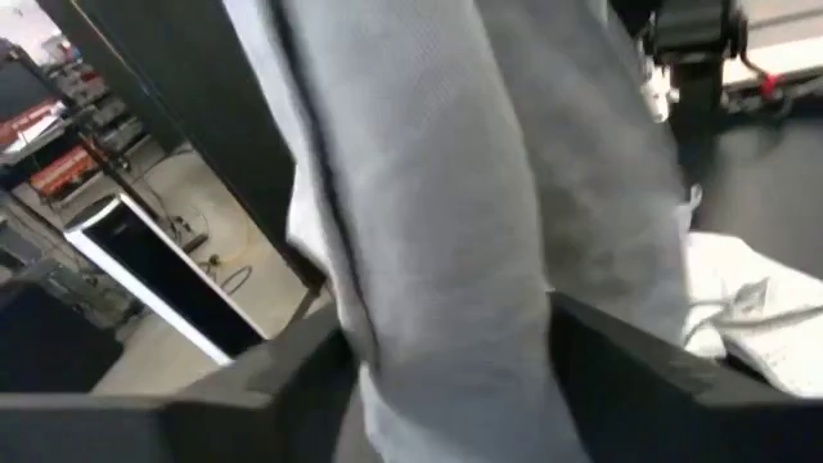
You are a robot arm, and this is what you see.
how far do my fingers have to go to hit the towel seen at (489, 193), each way
I'd say 0.4 centimeters right, 3.6 centimeters up and 2.0 centimeters back.
